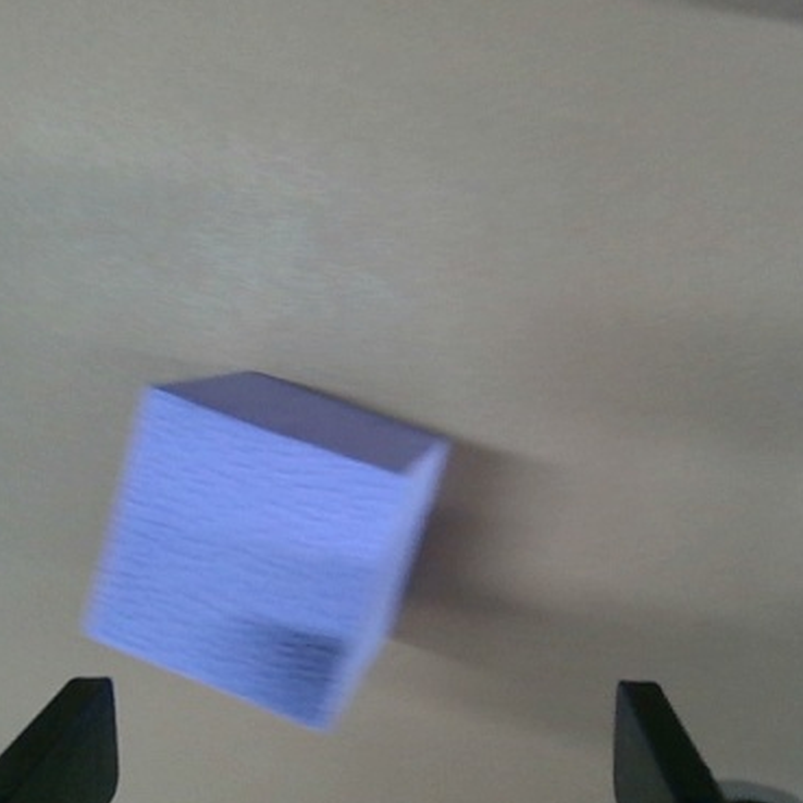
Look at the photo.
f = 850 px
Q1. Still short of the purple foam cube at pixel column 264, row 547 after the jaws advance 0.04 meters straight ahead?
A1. no

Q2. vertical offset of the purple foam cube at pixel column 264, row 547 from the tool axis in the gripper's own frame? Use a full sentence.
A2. The gripper's vertical error to the purple foam cube at pixel column 264, row 547, expressed in its own frame, is 0.031 meters up.

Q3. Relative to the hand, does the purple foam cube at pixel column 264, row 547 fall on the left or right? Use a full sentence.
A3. The purple foam cube at pixel column 264, row 547 lies to the gripper's left.

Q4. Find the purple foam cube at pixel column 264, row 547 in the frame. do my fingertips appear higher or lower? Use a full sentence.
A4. The fingertips are lower in the frame.

